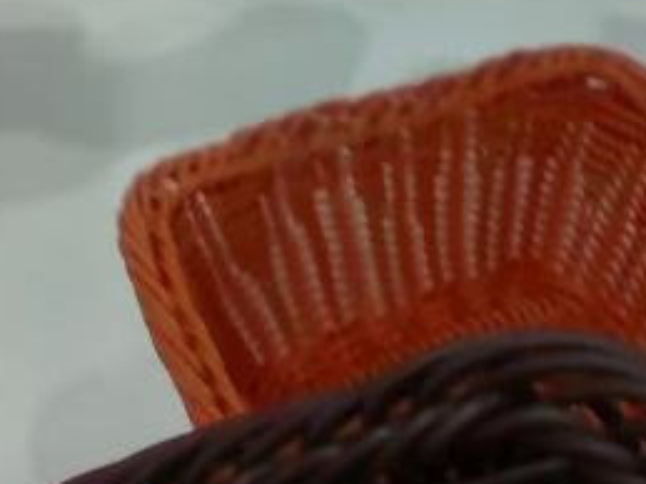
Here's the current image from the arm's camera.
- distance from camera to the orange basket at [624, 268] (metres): 0.53
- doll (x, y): not in this picture
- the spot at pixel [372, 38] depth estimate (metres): 0.69
